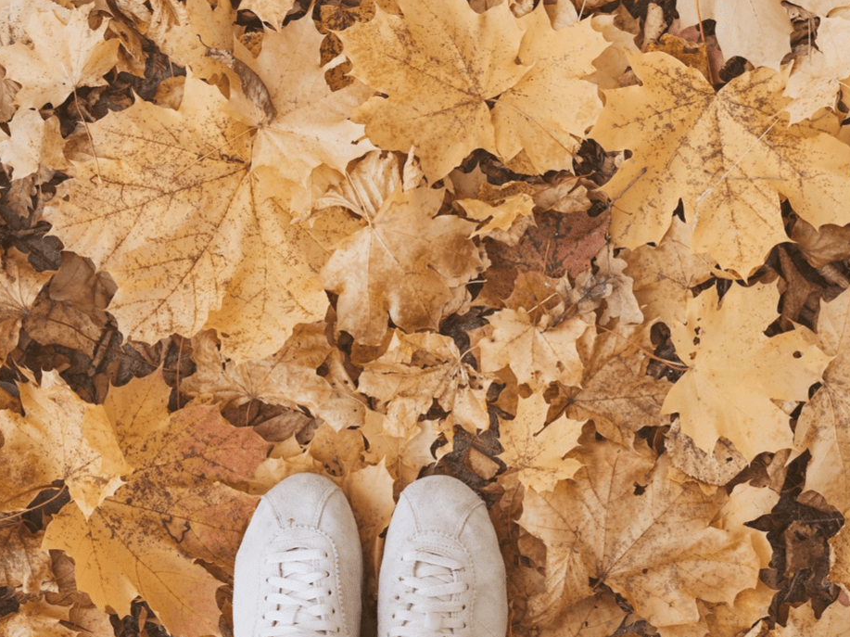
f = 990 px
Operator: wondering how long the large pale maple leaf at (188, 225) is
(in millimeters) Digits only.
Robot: 208
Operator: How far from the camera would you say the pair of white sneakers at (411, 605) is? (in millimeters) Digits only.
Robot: 770
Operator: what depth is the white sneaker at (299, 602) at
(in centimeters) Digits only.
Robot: 76.7
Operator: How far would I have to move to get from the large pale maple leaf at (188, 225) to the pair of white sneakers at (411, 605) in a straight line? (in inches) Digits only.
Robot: 13.2
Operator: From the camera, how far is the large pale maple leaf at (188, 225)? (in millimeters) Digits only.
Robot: 720
